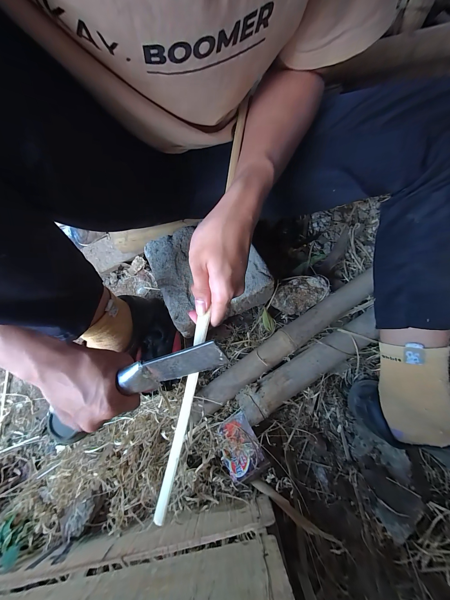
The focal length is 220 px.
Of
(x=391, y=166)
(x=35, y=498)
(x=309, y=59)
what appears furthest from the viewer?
(x=35, y=498)

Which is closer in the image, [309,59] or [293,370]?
[309,59]

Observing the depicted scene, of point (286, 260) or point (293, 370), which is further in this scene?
point (286, 260)

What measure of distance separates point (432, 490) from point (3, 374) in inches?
32.13

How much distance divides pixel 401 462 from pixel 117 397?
18.14 inches

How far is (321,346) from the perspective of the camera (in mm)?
401

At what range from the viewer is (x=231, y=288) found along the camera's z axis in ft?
0.754

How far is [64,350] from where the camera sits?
0.250 meters

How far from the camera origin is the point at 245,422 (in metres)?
0.377

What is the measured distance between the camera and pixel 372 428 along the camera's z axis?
0.350 m

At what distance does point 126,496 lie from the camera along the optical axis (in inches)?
13.02

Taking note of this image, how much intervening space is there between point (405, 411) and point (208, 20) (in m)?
0.487

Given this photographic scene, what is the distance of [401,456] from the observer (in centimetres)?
36.7

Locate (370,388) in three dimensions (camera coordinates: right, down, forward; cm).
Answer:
(25.0, 15.3, 38.1)

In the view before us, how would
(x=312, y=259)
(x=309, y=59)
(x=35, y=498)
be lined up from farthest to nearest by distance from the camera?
1. (x=312, y=259)
2. (x=35, y=498)
3. (x=309, y=59)

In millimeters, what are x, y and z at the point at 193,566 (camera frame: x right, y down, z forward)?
(-32, 270, 224)

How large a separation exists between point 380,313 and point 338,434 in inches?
9.20

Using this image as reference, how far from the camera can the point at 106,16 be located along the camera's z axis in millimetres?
123

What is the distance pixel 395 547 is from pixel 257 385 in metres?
0.322

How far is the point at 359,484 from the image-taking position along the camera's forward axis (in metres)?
0.365

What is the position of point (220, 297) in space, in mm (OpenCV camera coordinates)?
(-5, -3, 234)

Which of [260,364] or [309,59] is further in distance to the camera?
[260,364]

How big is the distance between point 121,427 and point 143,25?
485mm
